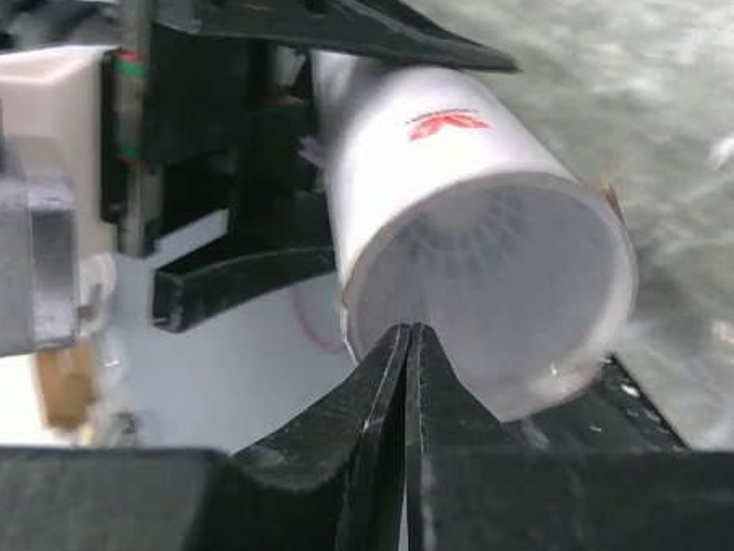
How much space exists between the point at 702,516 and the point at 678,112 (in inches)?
13.23

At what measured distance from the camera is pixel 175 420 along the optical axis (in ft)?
2.29

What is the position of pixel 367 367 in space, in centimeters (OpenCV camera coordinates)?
(0.0, 1.6, 11.4)

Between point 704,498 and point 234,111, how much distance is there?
0.666 feet

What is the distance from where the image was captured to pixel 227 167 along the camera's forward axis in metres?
0.23

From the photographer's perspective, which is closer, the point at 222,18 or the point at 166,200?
the point at 222,18

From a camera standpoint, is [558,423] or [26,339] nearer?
[26,339]

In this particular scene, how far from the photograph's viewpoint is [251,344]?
595 millimetres

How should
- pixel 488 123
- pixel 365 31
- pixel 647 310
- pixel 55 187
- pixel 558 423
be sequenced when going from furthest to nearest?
pixel 558 423, pixel 647 310, pixel 365 31, pixel 488 123, pixel 55 187

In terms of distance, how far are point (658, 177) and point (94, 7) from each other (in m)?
0.27

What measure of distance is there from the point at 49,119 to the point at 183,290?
59mm

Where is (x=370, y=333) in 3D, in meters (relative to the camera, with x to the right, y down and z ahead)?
(0.001, 0.014, 0.152)

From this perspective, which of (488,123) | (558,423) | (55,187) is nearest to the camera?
(55,187)

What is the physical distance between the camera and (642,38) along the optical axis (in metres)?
0.33

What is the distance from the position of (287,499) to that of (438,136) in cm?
12.3

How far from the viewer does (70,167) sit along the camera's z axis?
17.7 centimetres

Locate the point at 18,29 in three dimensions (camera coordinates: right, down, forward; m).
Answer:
(-0.112, -0.080, 0.215)

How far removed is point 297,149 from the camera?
256 mm

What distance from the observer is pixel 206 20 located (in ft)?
0.54

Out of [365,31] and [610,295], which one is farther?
[365,31]

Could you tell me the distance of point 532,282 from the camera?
169 millimetres

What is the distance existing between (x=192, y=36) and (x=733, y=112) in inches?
10.08

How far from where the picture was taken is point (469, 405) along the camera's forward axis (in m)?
0.09
